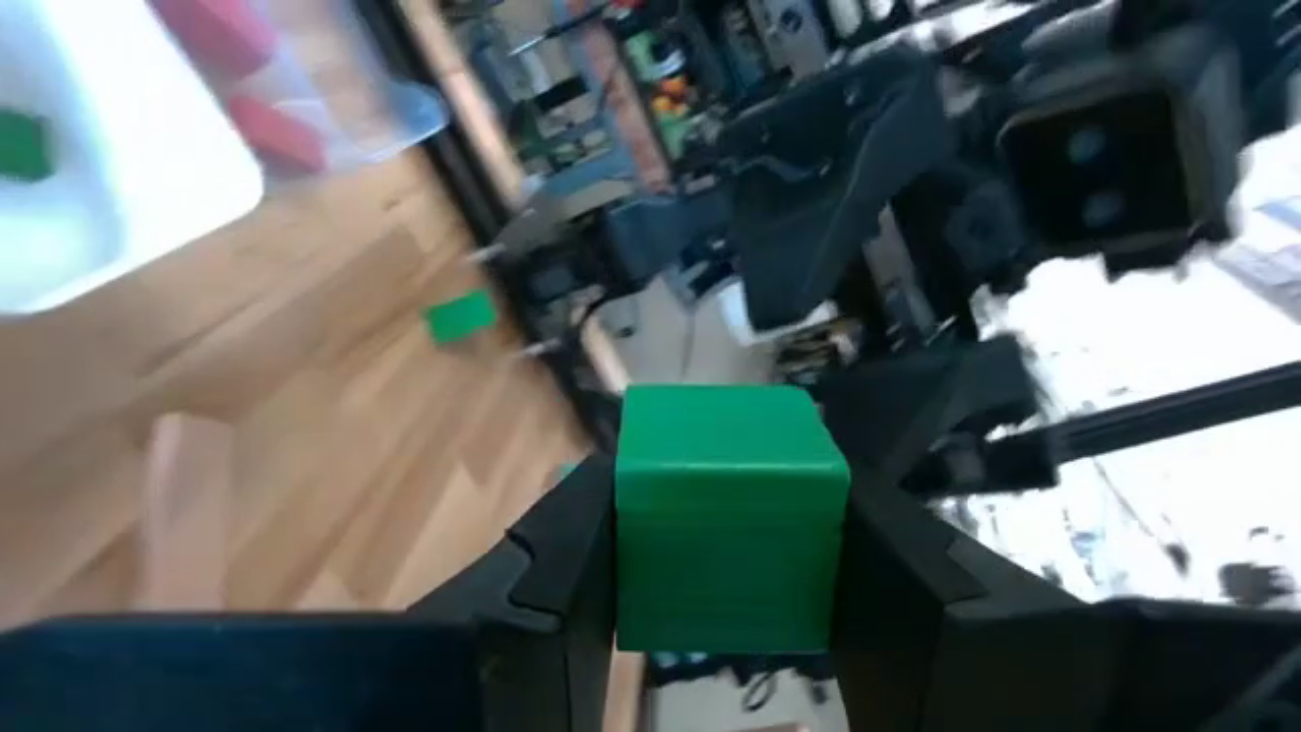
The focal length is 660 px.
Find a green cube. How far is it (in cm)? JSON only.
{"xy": [728, 464], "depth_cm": 8.5}
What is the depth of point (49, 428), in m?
0.258
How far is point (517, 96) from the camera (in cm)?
254.4
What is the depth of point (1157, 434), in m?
0.655
